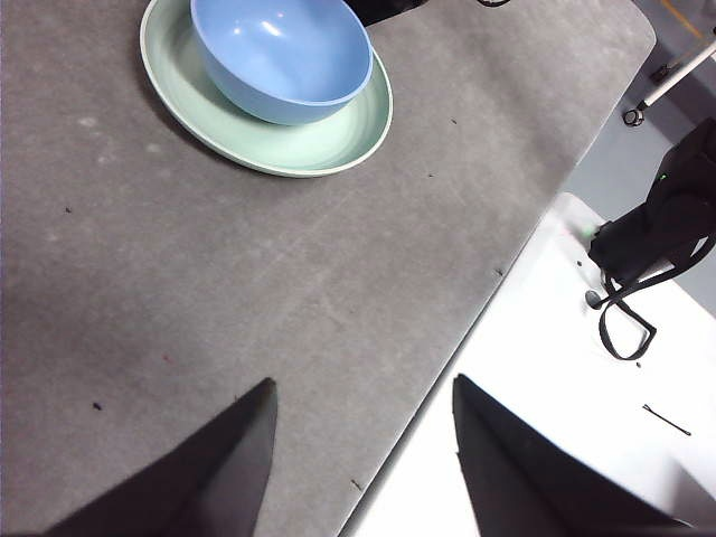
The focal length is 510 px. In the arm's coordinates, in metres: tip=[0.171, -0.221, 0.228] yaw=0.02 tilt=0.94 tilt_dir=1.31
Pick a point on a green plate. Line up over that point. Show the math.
Green plate: pixel (327, 145)
Going straight down, the gripper lands at: (238, 493)
Offset right in the image ≈ 0.036 m
Offset up in the image ≈ 0.265 m
Image right, in the arm's axes = (cos(yaw), sin(yaw)) = (cos(0.02), sin(0.02)) = (1.000, 0.020)
Image up, in the arm's axes = (-sin(yaw), cos(yaw)) = (-0.020, 1.000)
Move = offset right × image right + offset up × image up = 0.036 × (1.000, 0.020) + 0.265 × (-0.020, 1.000) = (0.031, 0.266) m
New position = tip + move = (0.171, -0.221) + (0.031, 0.266) = (0.202, 0.045) m
Length of the move = √(0.031² + 0.266²) = 0.268 m
Lined up before moving (within 0.02 m)? 0.268 ≥ 0.02, so no
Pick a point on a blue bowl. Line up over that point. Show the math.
Blue bowl: pixel (289, 60)
Going straight down, the gripper lands at: (238, 493)
Offset right in the image ≈ -0.003 m
Offset up in the image ≈ 0.337 m
Image right, in the arm's axes = (cos(yaw), sin(yaw)) = (cos(0.02), sin(0.02)) = (1.000, 0.020)
Image up, in the arm's axes = (-sin(yaw), cos(yaw)) = (-0.020, 1.000)
Move = offset right × image right + offset up × image up = -0.003 × (1.000, 0.020) + 0.337 × (-0.020, 1.000) = (-0.010, 0.337) m
New position = tip + move = (0.171, -0.221) + (-0.010, 0.337) = (0.161, 0.116) m
Length of the move = √((-0.010)² + 0.337²) = 0.337 m
Lined up before moving (within 0.02 m)? 0.337 ≥ 0.02, so no
